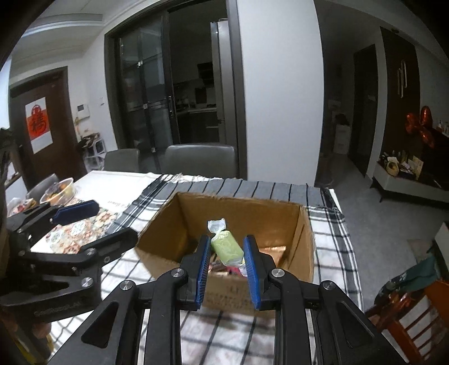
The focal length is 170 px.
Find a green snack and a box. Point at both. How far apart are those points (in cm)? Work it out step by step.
Green snack: pixel (225, 245), depth: about 12.0 cm
Box: pixel (172, 235), depth: about 31.1 cm
Offset across the image: about 11.1 cm
Depth offset = 31.1 - 12.0 = 19.1 cm
Total distance = sqrt(offset across the image^2 + depth offset^2) = sqrt(11.1^2 + 19.1^2) = 22.1 cm
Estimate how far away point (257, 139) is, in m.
1.320
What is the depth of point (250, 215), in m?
0.302
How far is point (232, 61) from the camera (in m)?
1.023
